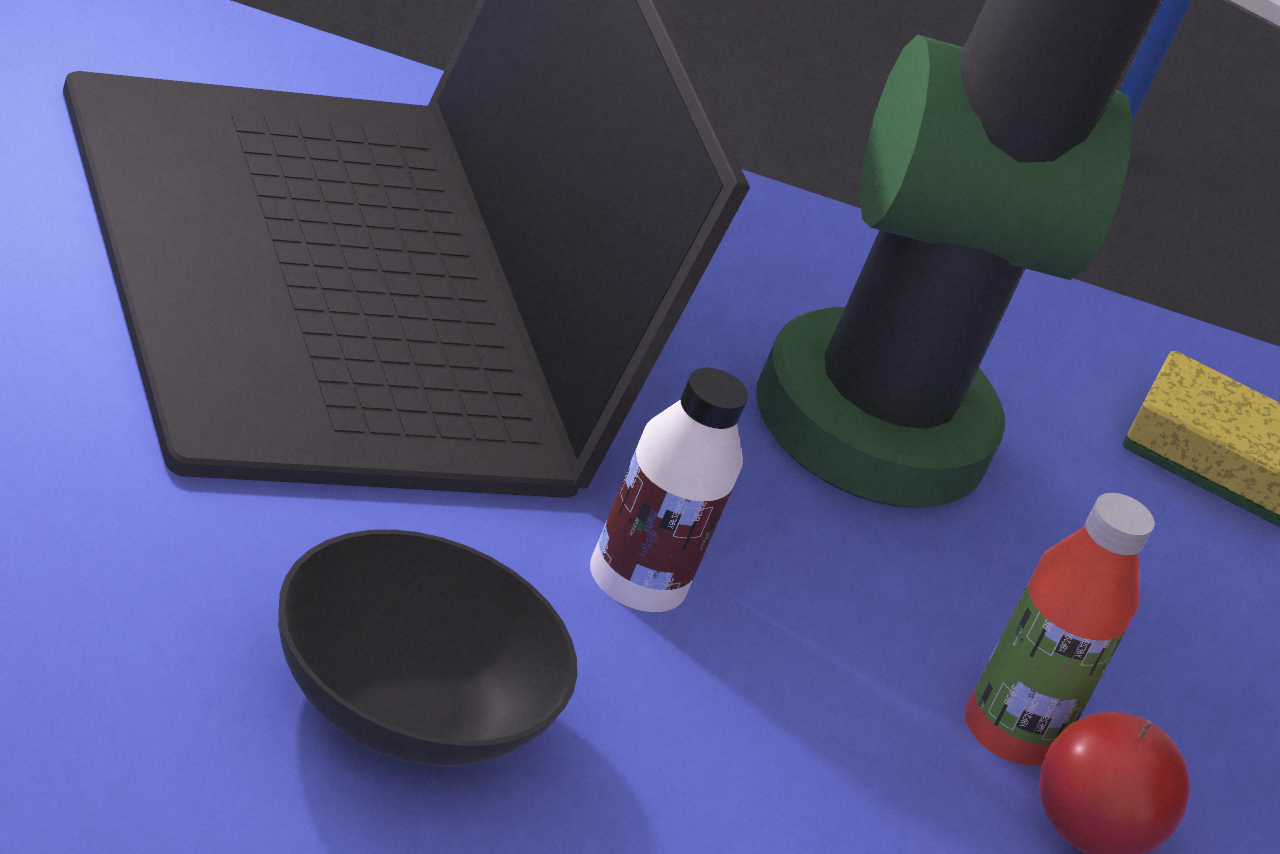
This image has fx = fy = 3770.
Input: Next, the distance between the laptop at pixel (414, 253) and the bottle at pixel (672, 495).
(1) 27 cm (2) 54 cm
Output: (1) 27 cm
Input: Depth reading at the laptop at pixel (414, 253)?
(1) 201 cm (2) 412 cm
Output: (1) 201 cm
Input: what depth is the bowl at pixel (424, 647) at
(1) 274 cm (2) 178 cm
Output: (2) 178 cm
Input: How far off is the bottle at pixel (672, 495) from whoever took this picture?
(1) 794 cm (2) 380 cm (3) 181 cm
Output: (3) 181 cm
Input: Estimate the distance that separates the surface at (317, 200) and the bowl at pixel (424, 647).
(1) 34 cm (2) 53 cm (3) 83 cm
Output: (1) 34 cm
